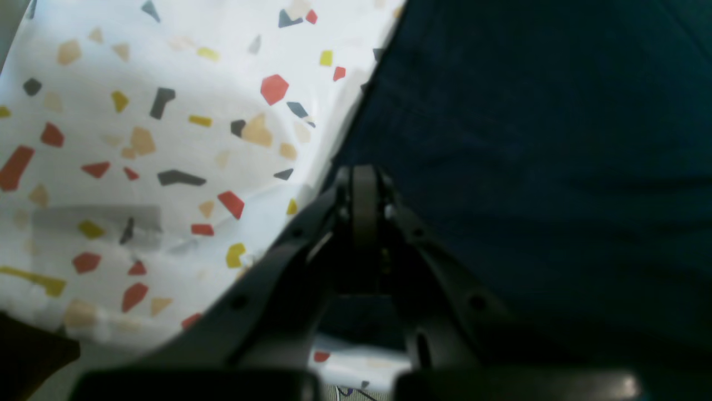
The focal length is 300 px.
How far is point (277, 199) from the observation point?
0.153 m

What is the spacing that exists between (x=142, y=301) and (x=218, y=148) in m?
0.077

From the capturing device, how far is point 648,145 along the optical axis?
0.182 m

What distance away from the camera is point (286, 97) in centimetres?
14.8

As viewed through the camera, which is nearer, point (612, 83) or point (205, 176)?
point (205, 176)

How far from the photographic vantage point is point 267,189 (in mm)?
151

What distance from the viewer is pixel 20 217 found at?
0.124 m

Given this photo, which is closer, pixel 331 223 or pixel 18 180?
pixel 331 223

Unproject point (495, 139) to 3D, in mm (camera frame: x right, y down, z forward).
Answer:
(77, -37, 174)

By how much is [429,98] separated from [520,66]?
0.058 metres

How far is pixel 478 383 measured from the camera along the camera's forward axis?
0.127 feet

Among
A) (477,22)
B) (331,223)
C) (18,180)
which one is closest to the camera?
(331,223)

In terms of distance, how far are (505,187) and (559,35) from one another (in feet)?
0.310

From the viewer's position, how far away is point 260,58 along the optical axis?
0.470ft

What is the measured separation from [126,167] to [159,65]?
0.158 ft

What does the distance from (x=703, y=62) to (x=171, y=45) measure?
1.019ft

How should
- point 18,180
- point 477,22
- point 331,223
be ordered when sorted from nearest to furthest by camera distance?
point 331,223, point 18,180, point 477,22

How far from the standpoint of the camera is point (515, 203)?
0.566 feet

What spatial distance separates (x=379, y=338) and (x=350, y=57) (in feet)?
0.473

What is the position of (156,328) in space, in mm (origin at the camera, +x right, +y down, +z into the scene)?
(-92, 55, 133)

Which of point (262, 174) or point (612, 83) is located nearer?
point (262, 174)

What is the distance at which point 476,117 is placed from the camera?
17.0 centimetres

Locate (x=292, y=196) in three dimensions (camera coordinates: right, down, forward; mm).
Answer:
(-35, -4, 154)
